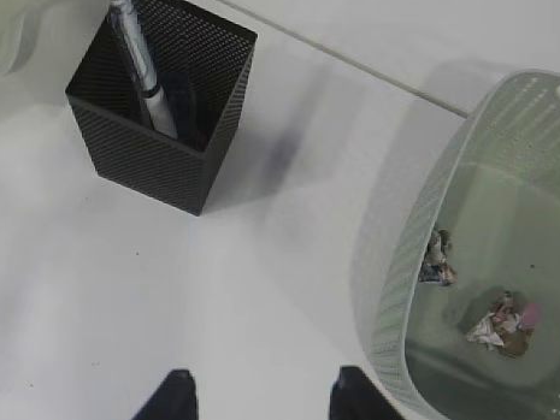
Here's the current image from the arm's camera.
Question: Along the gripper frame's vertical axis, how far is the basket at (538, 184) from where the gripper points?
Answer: down 0.051 m

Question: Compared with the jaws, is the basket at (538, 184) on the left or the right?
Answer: right

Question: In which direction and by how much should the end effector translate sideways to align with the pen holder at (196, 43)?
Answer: left 0.031 m

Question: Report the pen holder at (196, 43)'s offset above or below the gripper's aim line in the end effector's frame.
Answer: up 0.047 m

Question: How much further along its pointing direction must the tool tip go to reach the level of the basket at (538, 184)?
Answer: 0.297 m

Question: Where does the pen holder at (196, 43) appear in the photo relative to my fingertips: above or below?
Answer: above

